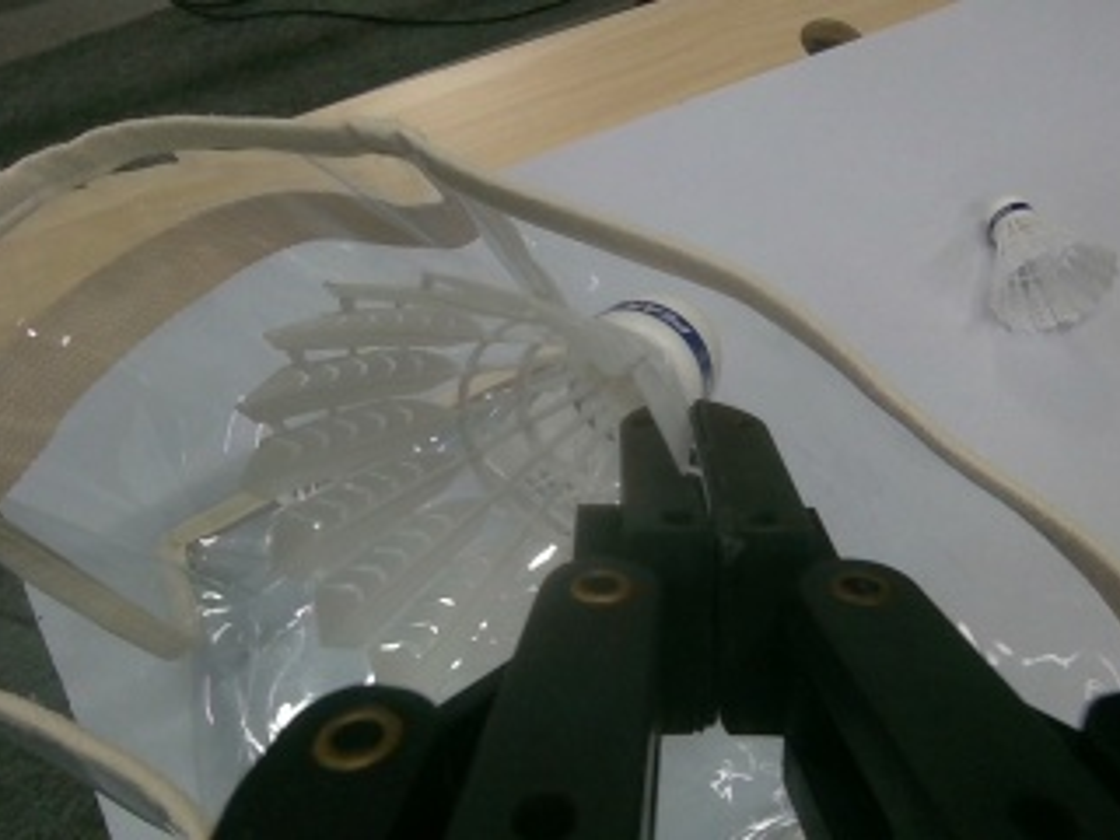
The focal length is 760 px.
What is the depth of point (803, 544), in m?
0.080
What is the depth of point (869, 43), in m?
0.507
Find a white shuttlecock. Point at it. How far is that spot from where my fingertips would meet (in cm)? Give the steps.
Where the fingertips would meet: at (678, 470), depth ~ 11.4 cm
White shuttlecock: at (1051, 271), depth ~ 43.3 cm
Forward = object depth - fingertip depth = 43.3 - 11.4 = 31.9 cm
Right of the fingertips ~ 24.1 cm
Down from the fingertips ~ -9.3 cm
Distance = sqrt(forward**2 + right**2 + down**2) = sqrt(31.9**2 + 24.1**2 + (-9.3)**2) = 41.0 cm
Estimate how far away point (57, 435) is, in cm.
22.1
